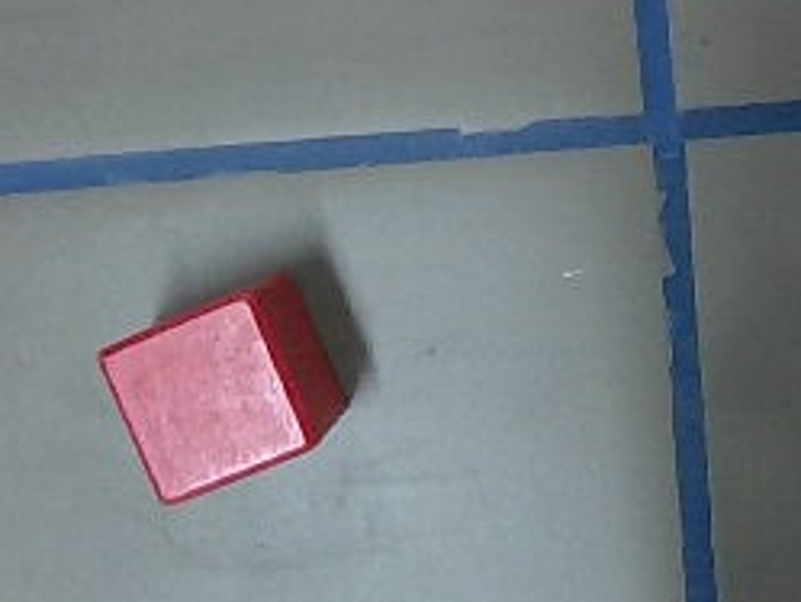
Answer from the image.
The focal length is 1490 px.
the red block grasp width: 0.061 metres
range to the red block: 0.415 metres
